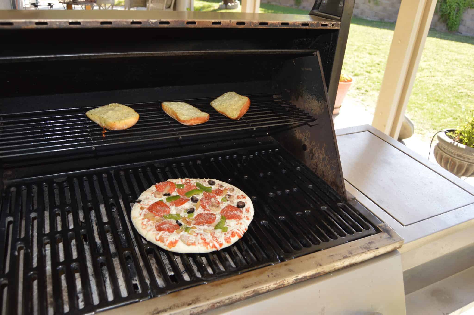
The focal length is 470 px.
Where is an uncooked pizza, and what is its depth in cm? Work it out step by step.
Pixel: (193, 215)
Opposite edges: (131, 216), (252, 214)
Size in the image = √((252 − 131)² + (216 − 214)²) = 121 px
True size ≈ 31.0 cm
Distance = focal length × true size ÷ size in the image = 470 × 31.0 ÷ 121 = 120.4 cm
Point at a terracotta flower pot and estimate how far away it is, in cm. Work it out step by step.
Pixel: (341, 95)
Opposite edges: (333, 114), (351, 78)
Size in the image = √((351 − 333)² + (114 − 78)²) = 40 px
True size ≈ 28.6 cm
Distance = focal length × true size ÷ size in the image = 470 × 28.6 ÷ 40 = 336.1 cm
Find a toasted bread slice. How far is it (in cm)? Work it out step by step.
Pixel: (113, 116)
Opposite edges: (85, 114), (138, 118)
Size in the image = √((138 − 85)² + (118 − 114)²) = 53 px
True size ≈ 14.5 cm
Distance = focal length × true size ÷ size in the image = 470 × 14.5 ÷ 53 = 128.6 cm
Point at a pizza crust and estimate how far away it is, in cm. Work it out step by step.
Pixel: (201, 244)
Opposite edges: (132, 221), (251, 220)
Size in the image = √((251 − 132)² + (221 − 220)²) = 119 px
True size ≈ 28.7 cm
Distance = focal length × true size ÷ size in the image = 470 × 28.7 ÷ 119 = 113.4 cm
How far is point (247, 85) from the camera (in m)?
1.542
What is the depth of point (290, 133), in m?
1.540
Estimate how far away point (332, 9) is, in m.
1.322
